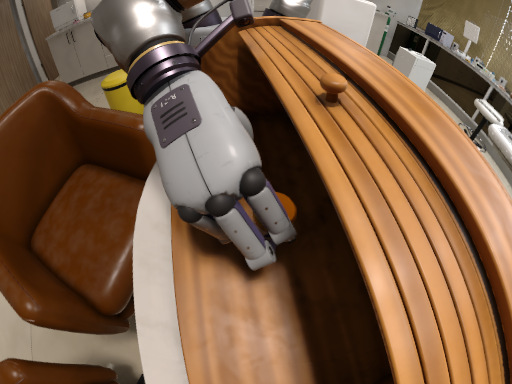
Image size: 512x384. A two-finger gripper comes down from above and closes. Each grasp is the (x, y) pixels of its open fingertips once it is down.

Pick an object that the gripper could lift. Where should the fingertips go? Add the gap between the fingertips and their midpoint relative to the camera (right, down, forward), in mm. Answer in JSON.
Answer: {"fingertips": [[301, 92], [364, 101]], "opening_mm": 38, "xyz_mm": [45, -56, 116]}

